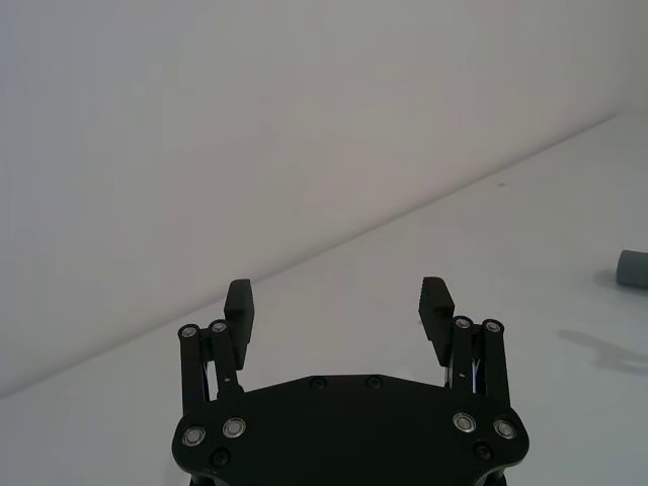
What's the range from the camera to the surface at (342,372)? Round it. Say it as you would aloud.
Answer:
thirteen inches
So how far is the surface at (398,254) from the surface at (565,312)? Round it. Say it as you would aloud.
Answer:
seven inches
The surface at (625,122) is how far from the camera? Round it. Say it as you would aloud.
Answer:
twenty-five inches
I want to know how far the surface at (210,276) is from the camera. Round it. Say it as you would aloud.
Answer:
seventeen inches
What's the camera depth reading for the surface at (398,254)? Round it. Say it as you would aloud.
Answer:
nineteen inches
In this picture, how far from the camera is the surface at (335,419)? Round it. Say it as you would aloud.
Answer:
four inches
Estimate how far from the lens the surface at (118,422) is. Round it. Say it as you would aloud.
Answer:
thirteen inches
